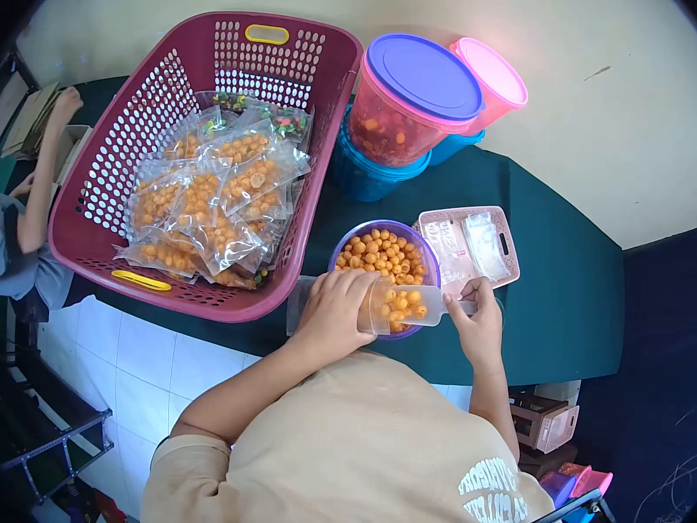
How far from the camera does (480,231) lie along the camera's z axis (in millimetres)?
732

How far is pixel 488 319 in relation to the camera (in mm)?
308

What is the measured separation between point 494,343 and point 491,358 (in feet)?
0.071

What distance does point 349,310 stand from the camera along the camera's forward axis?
33.0 centimetres

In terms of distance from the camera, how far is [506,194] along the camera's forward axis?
0.814 metres

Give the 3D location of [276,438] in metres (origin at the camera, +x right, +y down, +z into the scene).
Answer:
(-0.063, 0.150, 0.186)

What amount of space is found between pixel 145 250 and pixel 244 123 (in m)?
0.374

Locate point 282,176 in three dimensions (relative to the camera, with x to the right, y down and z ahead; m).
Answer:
(-0.118, -0.150, 0.448)

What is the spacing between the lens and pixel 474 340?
308mm

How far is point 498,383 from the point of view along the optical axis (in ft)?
0.965

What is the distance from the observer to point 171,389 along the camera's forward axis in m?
1.116

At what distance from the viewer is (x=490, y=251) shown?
0.737 meters

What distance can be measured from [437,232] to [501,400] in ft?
1.645

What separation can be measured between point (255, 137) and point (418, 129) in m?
0.312

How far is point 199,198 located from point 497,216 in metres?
0.790

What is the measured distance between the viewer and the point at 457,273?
0.711 metres

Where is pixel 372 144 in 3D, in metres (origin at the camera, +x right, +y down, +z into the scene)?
(0.042, -0.214, 0.456)
